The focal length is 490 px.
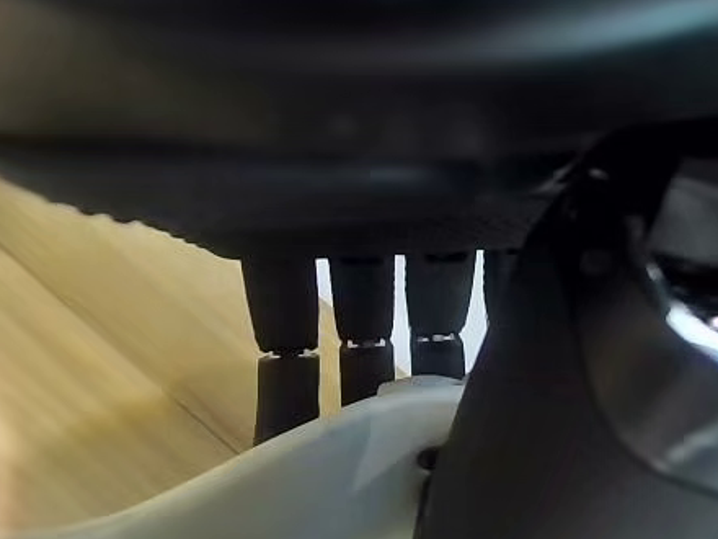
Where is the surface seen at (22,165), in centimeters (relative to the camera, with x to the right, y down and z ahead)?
(-4.2, -1.3, 6.6)

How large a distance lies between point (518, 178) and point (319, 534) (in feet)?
0.482

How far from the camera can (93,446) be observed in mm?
172

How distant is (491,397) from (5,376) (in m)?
0.171

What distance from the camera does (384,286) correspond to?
0.135 m

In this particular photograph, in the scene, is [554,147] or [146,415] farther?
[146,415]

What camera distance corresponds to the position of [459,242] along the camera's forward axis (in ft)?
0.279

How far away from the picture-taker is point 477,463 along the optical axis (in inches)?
2.70

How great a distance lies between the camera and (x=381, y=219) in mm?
75

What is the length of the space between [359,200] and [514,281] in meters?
0.024

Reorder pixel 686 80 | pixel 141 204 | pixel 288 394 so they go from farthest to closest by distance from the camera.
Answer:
pixel 288 394
pixel 141 204
pixel 686 80

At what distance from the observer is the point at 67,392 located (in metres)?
0.184

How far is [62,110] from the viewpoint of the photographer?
0.188 ft

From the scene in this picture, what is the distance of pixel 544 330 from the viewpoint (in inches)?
2.31

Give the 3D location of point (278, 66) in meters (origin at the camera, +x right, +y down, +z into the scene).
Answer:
(-0.008, -0.020, 0.050)

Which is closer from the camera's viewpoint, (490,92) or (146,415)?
(490,92)

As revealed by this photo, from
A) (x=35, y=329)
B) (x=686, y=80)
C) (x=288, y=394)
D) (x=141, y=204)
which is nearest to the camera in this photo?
(x=686, y=80)

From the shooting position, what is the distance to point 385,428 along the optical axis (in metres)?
0.130

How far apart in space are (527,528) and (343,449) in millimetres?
80

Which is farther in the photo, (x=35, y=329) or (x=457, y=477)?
(x=35, y=329)

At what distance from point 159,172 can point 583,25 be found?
51 mm

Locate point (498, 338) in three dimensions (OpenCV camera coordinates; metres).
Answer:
(0.019, 0.009, 0.065)
